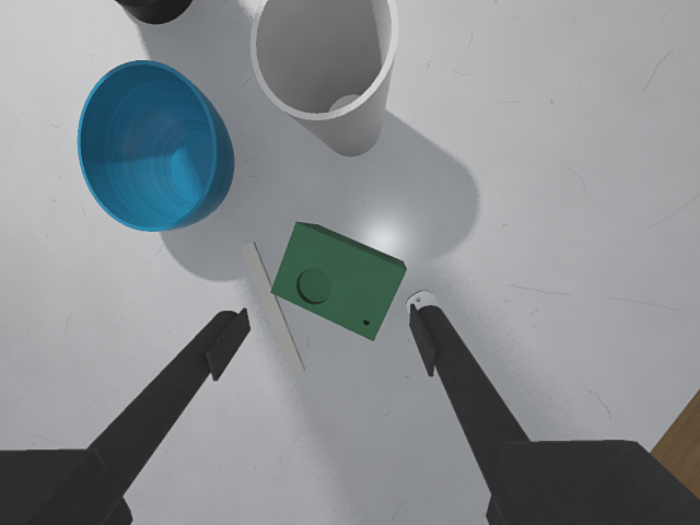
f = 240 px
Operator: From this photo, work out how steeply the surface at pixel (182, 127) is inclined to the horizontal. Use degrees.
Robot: 43°.
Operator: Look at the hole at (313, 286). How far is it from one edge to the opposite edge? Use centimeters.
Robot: 2.5 centimeters.
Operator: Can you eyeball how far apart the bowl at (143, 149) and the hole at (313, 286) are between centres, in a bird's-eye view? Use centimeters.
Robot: 15.4 centimeters.
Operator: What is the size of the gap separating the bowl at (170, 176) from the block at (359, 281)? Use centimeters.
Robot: 6.4 centimeters.
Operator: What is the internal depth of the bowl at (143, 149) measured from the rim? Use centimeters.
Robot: 5.0 centimeters.
